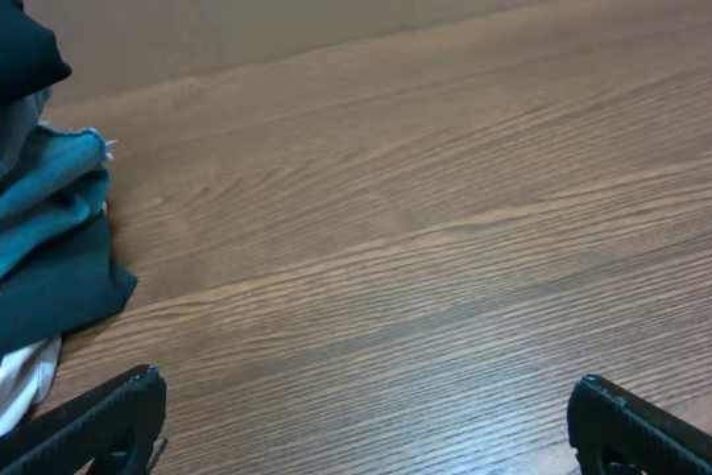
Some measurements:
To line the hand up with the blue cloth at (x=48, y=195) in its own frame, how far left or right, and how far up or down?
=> left by 20.9 centimetres, then down by 2.4 centimetres
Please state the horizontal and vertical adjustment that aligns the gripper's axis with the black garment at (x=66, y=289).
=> left by 18.6 centimetres, then down by 7.1 centimetres
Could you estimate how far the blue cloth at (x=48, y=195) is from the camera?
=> approximately 27.5 centimetres
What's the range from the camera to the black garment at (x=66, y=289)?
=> approximately 26.0 centimetres
